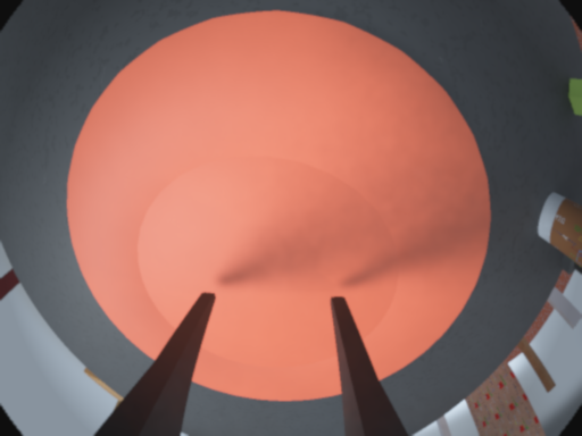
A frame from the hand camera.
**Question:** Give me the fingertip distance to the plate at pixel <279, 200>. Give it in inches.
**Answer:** 1.9 in

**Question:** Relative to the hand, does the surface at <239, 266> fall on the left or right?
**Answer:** Left

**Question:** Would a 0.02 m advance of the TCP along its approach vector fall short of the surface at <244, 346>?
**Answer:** Nope

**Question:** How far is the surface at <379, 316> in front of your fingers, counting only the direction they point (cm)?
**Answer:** 0.7 cm

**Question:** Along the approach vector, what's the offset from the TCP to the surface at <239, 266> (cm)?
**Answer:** 0.7 cm

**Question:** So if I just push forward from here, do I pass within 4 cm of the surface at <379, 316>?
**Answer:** Nope

